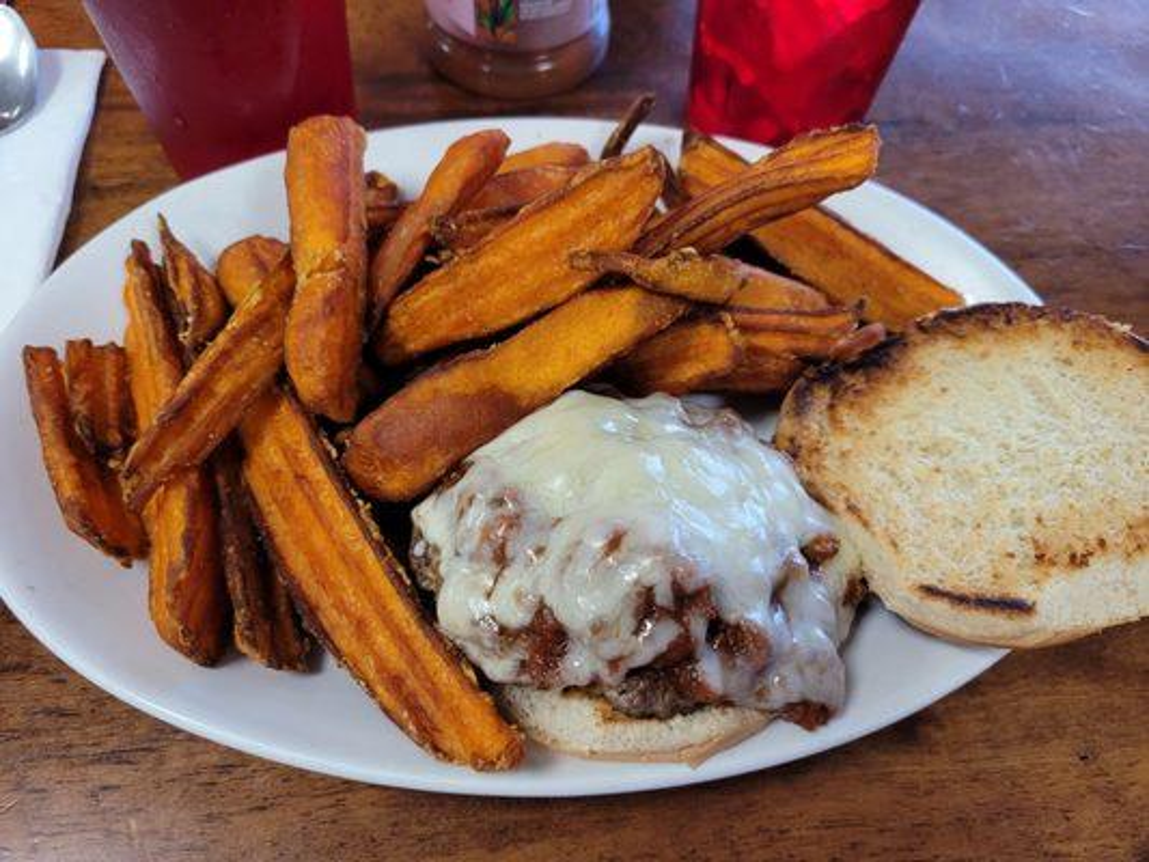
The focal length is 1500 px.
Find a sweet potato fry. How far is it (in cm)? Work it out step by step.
Position in the image: (180, 494)
Edge pixels: (136, 244), (201, 662)
Size in the image = sqrt((201 - 136)^2 + (662 - 244)^2) = 423 px
Real size: about 10.1 cm
Depth = focal length * real size / size in the image = 1500 * 10.1 / 423 = 35.8 cm
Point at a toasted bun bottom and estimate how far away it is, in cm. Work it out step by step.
Position in the image: (624, 731)
Edge pixels: (505, 710), (757, 731)
Size in the image = sqrt((757 - 505)^2 + (731 - 710)^2) = 253 px
Real size: about 5.9 cm
Depth = focal length * real size / size in the image = 1500 * 5.9 / 253 = 35.0 cm
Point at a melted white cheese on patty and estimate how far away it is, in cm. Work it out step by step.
Position in the image: (637, 544)
Edge pixels: (417, 509), (839, 587)
Size in the image = sqrt((839 - 417)^2 + (587 - 509)^2) = 429 px
Real size: about 10.0 cm
Depth = focal length * real size / size in the image = 1500 * 10.0 / 429 = 35.0 cm
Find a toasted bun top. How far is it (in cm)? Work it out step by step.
Position in the image: (988, 473)
Edge pixels: (807, 378), (1147, 554)
Size in the image = sqrt((1147 - 807)^2 + (554 - 378)^2) = 383 px
Real size: about 9.9 cm
Depth = focal length * real size / size in the image = 1500 * 9.9 / 383 = 38.8 cm
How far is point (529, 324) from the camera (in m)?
0.37
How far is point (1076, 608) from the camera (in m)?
0.37
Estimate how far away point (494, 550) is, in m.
0.35
